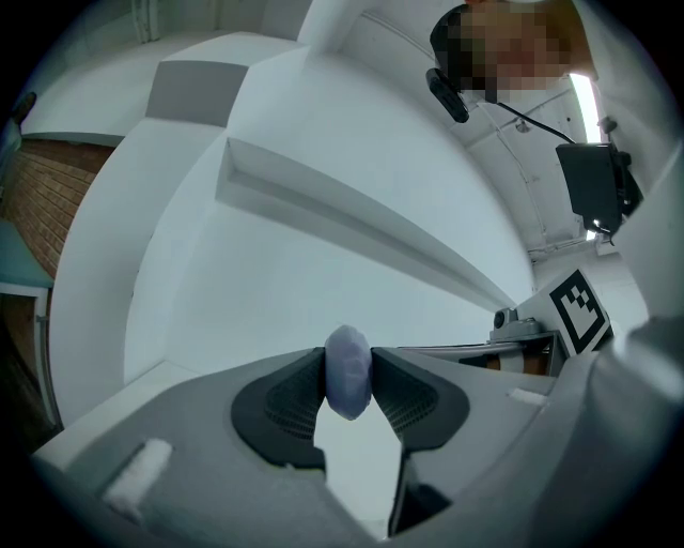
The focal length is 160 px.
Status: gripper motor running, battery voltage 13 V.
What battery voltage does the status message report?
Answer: The status message reports a battery voltage of 13 V.
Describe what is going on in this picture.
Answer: A two-fingered gripper, seen through a fisheye lens, is pinching a small pale purple object in a mostly white room. A person with a blurred face is at the upper right, near some black equipment. A brick-patterned surface shows at the left, and a black-and-white square marker is at the right.
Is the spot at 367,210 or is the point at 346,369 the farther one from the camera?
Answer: spot at 367,210
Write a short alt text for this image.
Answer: Fisheye view of a gripper holding a small pale purple object in a white room.
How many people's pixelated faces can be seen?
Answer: Just one
